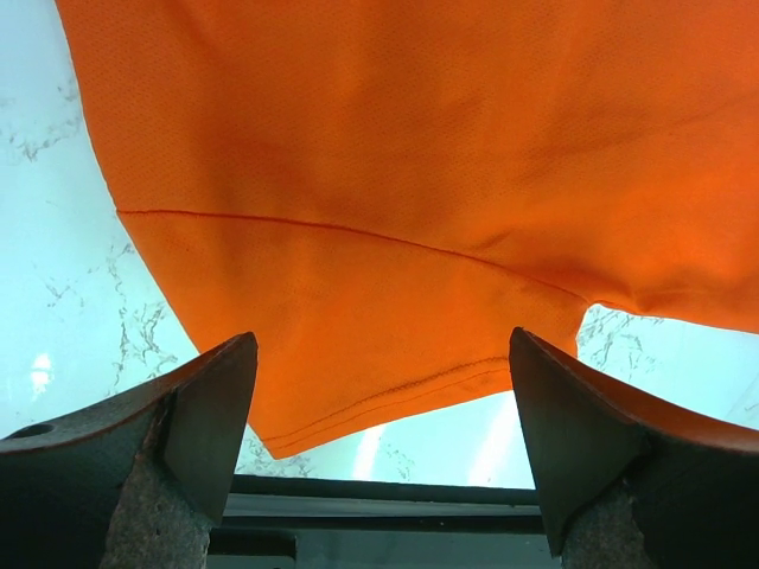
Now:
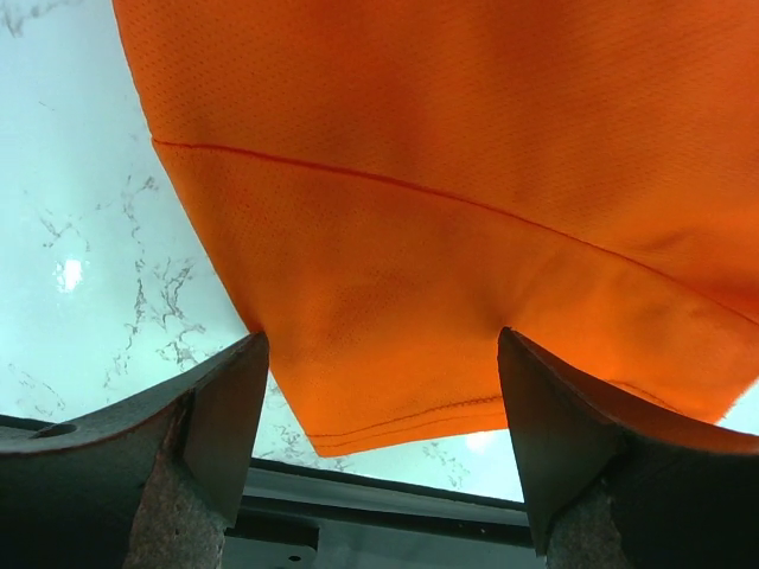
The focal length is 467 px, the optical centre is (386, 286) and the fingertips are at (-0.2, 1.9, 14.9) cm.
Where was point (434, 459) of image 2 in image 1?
[380, 453]
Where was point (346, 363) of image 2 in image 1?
[290, 371]
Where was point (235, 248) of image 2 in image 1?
[190, 290]
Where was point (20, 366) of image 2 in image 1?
[27, 413]
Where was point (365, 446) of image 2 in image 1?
[311, 443]
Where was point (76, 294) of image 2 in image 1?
[74, 342]
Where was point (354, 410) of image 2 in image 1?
[296, 411]
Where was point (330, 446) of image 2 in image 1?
[281, 447]
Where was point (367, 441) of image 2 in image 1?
[311, 438]
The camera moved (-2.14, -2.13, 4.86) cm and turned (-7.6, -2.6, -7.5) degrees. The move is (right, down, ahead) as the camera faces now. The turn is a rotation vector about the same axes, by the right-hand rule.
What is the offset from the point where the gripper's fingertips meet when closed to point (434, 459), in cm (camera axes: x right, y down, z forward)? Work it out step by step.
Match in image 1: (380, 453)
Lens distortion: small
Without the rotation = (380, 453) rotated by (7.6, 2.6, 7.5) degrees = (384, 385)
Disparity in y = 385 - 459 = -74 px
Pixels from centre = 385 - 286 = 99 px
Depth = (focal length * move down - pixels from centre * move ahead) / disparity = (467 * (-2.13) - 99 * 4.86) / (-74) = (-994.71 - 481.14) / (-74) = -1475.85 / (-74) = 19.9 cm
Right of the camera = (x - centre x) * depth / focal length = (434 - 386) * 19.9 / 467 = 2.0 cm
Down from the camera = (y - centre y) * depth / focal length = (459 - 286) * 19.9 / 467 = 7.4 cm
Offset = (right, down, depth) - fingertips = (2.0, 7.4, 19.9) - (-0.2, 1.9, 14.9) = (2.2, 5.5, 5.0) cm
Between the fingers? no
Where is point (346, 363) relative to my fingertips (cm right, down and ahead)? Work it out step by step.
Match in image 1: (290, 371)
Lens distortion: small
Without the rotation = (290, 371) rotated by (7.6, 2.6, 7.5) degrees = (307, 296)
Disparity in y = 296 - 363 = -67 px
Pixels from centre = 296 - 286 = 10 px
Depth = (focal length * move down - pixels from centre * move ahead) / disparity = (467 * (-2.13) - 10 * 4.86) / (-67) = (-994.71 - 48.6) / (-67) = -1043.31 / (-67) = 15.6 cm
Right of the camera = (x - centre x) * depth / focal length = (346 - 386) * 15.6 / 467 = -1.3 cm
Down from the camera = (y - centre y) * depth / focal length = (363 - 286) * 15.6 / 467 = 2.6 cm
Offset = (right, down, depth) - fingertips = (-1.3, 2.6, 15.6) - (-0.2, 1.9, 14.9) = (-1.1, 0.7, 0.7) cm
Between the fingers? yes
